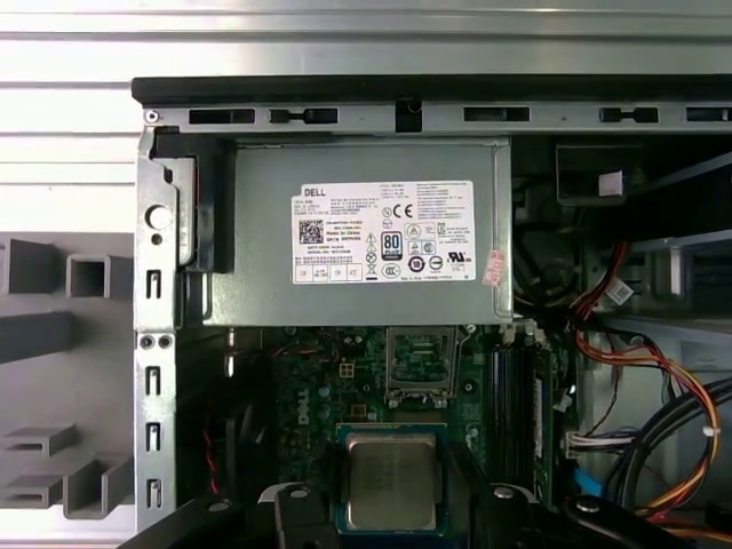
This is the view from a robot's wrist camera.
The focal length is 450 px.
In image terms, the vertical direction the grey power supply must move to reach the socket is down.
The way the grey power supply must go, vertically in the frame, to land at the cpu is down.
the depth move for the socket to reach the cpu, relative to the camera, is closer
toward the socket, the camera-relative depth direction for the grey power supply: farther
